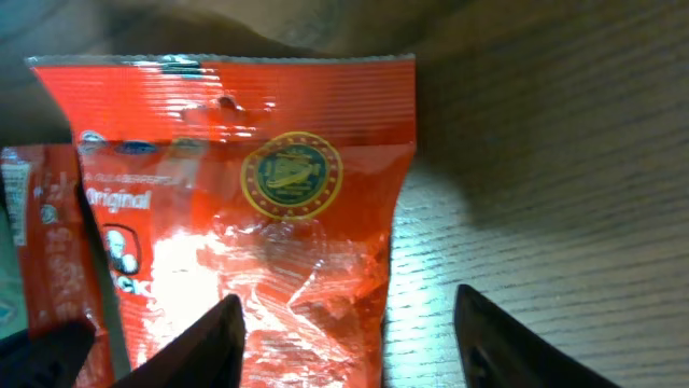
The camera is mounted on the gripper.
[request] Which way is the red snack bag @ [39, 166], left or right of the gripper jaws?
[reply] I'm going with left.
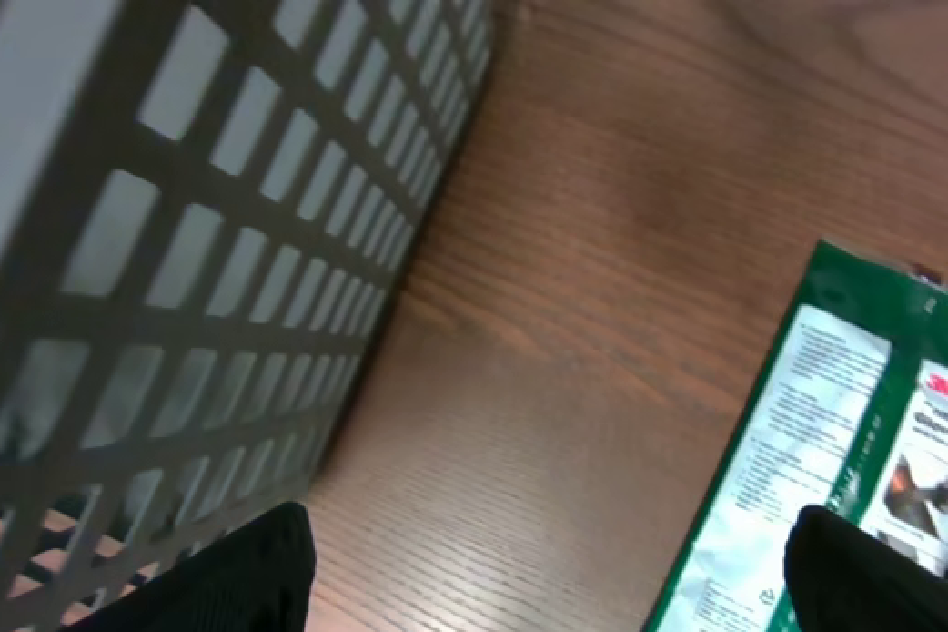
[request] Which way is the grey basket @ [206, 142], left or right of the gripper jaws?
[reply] I'm going with left.
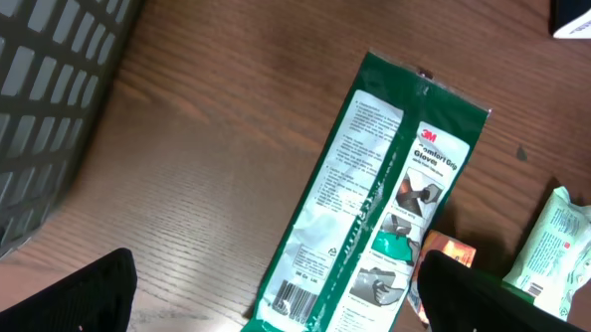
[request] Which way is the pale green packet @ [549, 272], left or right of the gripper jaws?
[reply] I'm going with right.
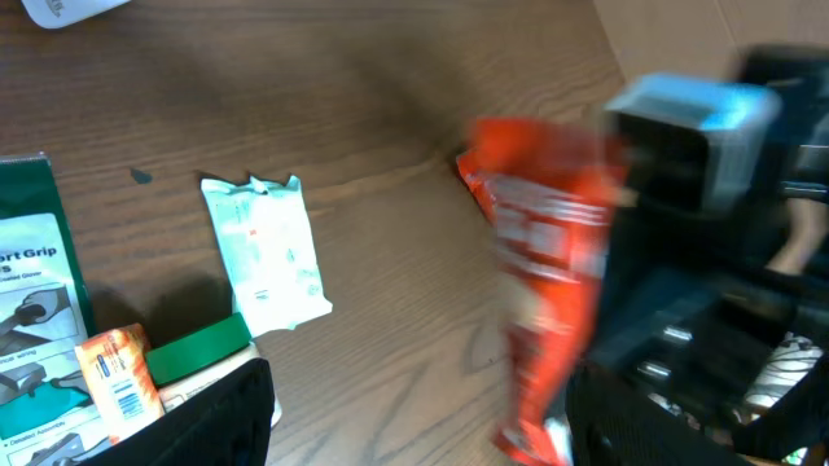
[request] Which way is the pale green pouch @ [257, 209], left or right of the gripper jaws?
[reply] I'm going with left.
